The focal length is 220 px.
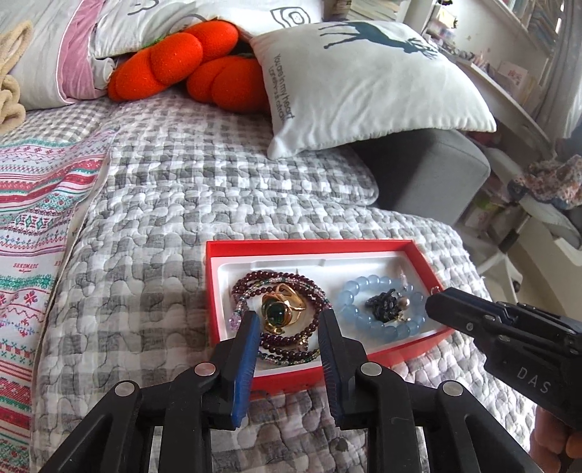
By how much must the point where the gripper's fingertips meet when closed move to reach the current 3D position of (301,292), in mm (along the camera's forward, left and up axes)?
(49, -6, 2)

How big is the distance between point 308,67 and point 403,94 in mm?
156

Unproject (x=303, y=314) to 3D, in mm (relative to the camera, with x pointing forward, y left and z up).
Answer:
(169, -8, -45)

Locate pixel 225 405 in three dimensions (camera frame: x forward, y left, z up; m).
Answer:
(0.065, 0.019, -0.046)

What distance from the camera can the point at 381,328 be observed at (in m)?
0.172

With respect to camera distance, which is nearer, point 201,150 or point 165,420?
point 165,420

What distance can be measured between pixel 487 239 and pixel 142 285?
4.286ft

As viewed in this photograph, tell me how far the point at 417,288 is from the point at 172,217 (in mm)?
239

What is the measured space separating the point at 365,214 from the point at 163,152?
306 millimetres

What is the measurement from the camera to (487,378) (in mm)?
203

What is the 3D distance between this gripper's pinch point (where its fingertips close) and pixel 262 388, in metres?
0.047

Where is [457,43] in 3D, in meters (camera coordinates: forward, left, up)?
(0.773, -0.754, 0.913)

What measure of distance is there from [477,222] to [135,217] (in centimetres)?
150.6

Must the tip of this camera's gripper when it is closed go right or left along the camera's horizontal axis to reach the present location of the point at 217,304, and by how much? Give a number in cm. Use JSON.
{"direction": "left", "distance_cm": 4.4}

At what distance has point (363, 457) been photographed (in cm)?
13.9

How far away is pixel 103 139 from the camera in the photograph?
1.076 feet

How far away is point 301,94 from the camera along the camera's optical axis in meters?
0.359

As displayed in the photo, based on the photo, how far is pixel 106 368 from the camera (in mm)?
136

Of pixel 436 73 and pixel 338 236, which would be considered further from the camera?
pixel 436 73

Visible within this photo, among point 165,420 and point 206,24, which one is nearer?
point 165,420

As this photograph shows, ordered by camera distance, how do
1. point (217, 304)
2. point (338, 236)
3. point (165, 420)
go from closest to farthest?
point (165, 420) < point (217, 304) < point (338, 236)

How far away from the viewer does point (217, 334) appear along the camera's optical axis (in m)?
0.131

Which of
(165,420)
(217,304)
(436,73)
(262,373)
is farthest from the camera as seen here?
(436,73)

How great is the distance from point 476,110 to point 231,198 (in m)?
0.415

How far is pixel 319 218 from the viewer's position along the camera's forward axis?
31.1cm

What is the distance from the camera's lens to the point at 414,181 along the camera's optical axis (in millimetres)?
388

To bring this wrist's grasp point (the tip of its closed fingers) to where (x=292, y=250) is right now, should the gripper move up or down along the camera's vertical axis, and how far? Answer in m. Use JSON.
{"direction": "up", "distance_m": 0.030}
